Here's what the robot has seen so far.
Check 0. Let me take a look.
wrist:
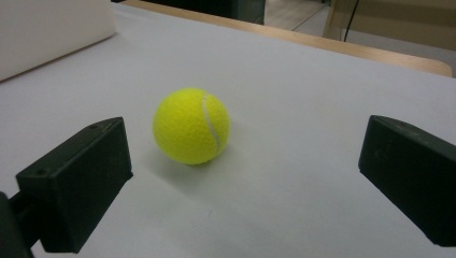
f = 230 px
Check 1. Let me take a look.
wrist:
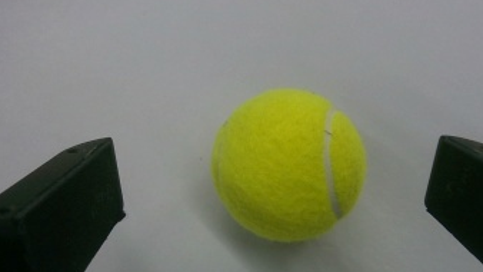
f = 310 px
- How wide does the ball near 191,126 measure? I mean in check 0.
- About 6.2 centimetres across.
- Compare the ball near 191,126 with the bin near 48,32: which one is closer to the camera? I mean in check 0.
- The ball is closer.
